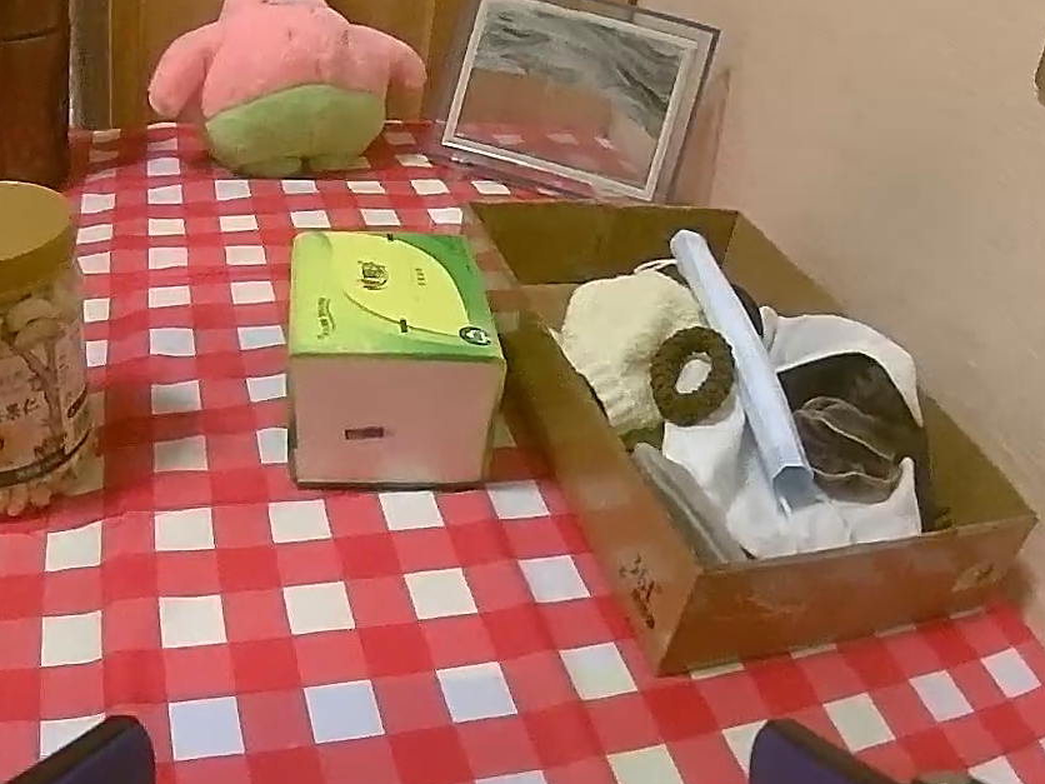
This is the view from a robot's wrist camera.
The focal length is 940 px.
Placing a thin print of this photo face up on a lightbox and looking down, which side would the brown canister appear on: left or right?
left
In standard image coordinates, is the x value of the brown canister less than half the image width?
yes
